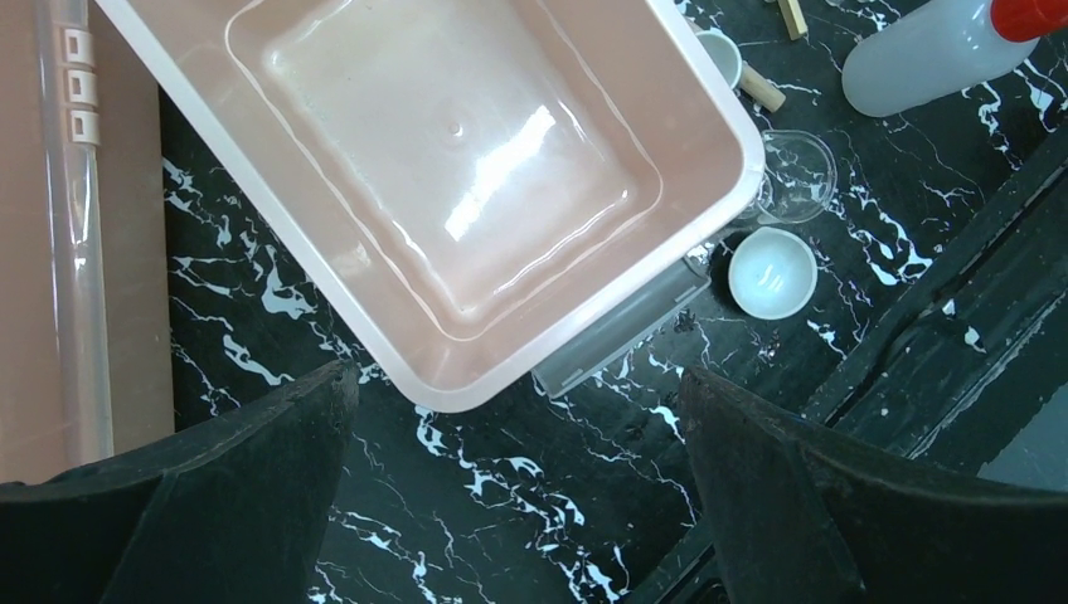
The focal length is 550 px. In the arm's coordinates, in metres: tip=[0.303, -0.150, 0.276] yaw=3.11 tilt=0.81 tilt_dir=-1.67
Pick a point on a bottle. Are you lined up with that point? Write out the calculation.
Bottle: at (959, 43)
Going straight down, the gripper lands at: (497, 308)
Offset right in the picture: about 0.264 m
Offset up in the picture: about 0.158 m
Picture right, in the arm's axes = (cos(yaw), sin(yaw)) = (cos(3.11), sin(3.11)) = (-1.000, 0.032)
Picture up, in the arm's axes = (-sin(yaw), cos(yaw)) = (-0.032, -1.000)
Move = offset right * picture right + offset up * picture up = 0.264 * (-1.000, 0.032) + 0.158 * (-0.032, -1.000) = (-0.269, -0.150) m
Goal = tip + move = (0.303, -0.150) + (-0.269, -0.150) = (0.034, -0.300) m
Length of the move = sqrt((-0.269)^2 + (-0.150)^2) = 0.308 m
Lined up (within 0.02 m)? 0.308 >= 0.02, so no
